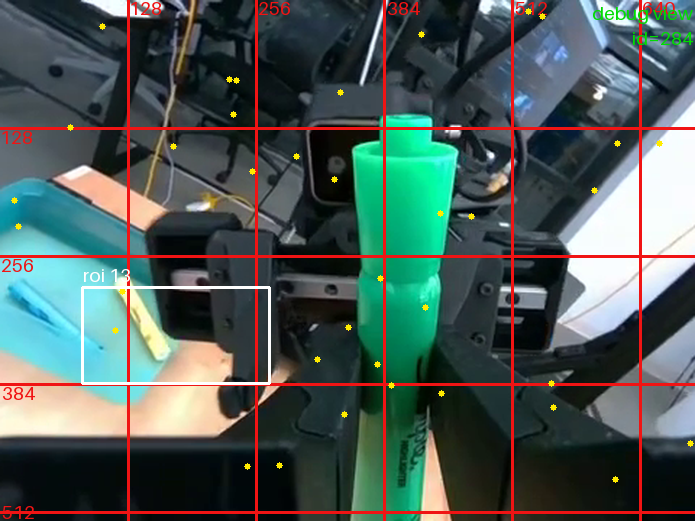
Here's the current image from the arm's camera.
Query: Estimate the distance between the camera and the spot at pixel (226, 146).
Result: 2.91 m.
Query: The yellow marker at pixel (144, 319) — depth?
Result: 0.54 m.
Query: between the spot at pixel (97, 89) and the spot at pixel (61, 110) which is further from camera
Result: The spot at pixel (97, 89).
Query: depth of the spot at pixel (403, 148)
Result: 0.08 m.
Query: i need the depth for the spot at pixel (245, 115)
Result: 2.90 m.
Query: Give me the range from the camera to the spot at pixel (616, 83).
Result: 3.00 m.
